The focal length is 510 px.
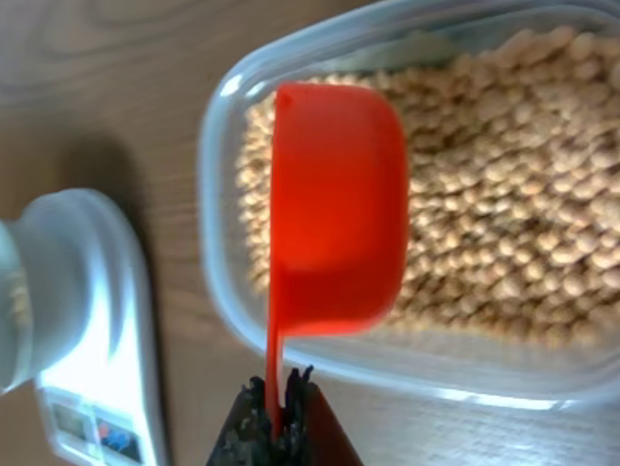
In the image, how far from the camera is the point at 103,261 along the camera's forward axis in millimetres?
324

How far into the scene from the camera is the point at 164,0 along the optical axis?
32.4 centimetres

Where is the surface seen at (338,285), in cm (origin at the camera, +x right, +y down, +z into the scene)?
(0.5, 1.0, 9.9)

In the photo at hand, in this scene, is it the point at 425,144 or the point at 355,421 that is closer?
the point at 425,144

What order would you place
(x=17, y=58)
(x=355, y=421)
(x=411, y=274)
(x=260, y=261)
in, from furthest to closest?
1. (x=17, y=58)
2. (x=355, y=421)
3. (x=260, y=261)
4. (x=411, y=274)

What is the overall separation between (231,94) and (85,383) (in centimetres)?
28.3

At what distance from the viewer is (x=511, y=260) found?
0.521 feet

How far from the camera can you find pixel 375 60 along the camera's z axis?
171mm

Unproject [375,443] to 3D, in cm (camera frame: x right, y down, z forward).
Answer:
(3.2, 10.4, 25.1)

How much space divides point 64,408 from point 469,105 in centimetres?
39.8

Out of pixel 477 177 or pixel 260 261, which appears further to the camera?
pixel 260 261

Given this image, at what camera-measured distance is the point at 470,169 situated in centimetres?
16.3

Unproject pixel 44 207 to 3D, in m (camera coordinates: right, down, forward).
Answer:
(-0.194, -0.019, 0.355)

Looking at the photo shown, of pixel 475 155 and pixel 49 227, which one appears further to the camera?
pixel 49 227

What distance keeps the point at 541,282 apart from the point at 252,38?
20.3cm

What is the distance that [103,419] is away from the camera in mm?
366

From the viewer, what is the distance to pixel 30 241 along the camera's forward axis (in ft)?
1.023

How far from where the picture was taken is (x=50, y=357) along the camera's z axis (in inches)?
12.42

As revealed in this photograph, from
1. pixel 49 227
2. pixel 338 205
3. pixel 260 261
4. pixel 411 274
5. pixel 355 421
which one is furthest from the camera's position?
pixel 49 227

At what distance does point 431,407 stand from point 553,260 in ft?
0.356

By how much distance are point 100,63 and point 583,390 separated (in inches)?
14.58

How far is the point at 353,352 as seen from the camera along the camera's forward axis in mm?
175

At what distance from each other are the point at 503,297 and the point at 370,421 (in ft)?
0.394
